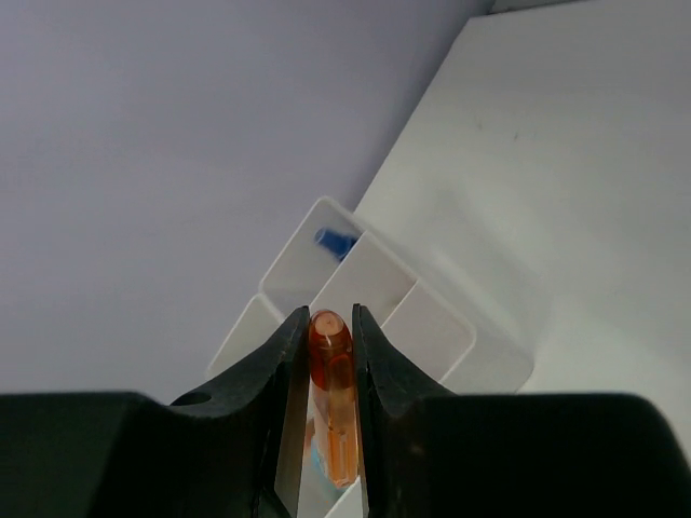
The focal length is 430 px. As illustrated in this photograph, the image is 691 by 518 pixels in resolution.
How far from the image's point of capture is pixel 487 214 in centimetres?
37.1

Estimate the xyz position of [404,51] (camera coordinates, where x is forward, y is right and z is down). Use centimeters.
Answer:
(51.2, 6.8, -25.5)

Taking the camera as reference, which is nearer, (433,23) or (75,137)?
(75,137)

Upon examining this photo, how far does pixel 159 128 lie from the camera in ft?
1.469

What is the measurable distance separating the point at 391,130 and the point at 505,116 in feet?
0.572

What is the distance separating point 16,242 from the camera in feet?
1.439

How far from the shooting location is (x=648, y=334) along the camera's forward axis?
23.8 centimetres

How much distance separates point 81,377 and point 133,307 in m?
0.112

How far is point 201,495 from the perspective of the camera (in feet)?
0.147

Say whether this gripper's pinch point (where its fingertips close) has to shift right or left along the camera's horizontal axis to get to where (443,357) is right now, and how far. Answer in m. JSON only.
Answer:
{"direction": "right", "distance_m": 0.075}

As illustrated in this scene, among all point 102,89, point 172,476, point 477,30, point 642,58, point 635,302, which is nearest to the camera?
point 172,476

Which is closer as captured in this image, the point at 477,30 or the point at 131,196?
the point at 131,196

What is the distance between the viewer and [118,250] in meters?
0.479

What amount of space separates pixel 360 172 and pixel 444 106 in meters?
0.130

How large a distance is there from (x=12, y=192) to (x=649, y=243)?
1.794 ft

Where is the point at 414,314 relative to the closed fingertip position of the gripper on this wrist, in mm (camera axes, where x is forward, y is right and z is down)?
(133, 49, 15)

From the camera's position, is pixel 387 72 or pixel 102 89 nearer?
pixel 102 89

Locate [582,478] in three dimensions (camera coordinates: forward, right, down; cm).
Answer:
(3.0, 1.7, 1.5)

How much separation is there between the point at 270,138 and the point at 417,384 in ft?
1.498

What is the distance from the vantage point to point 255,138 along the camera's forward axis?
488 mm

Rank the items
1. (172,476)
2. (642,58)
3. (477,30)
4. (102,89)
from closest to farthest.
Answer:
1. (172,476)
2. (642,58)
3. (102,89)
4. (477,30)

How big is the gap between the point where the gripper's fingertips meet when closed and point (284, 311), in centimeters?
19.5

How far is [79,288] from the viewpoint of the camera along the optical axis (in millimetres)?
479

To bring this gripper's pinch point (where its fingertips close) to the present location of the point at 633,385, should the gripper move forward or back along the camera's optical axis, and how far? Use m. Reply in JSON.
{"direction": "forward", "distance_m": 0.085}

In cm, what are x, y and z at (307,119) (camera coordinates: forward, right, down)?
(50.1, -4.8, -16.8)

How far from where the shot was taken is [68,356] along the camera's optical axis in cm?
50.4
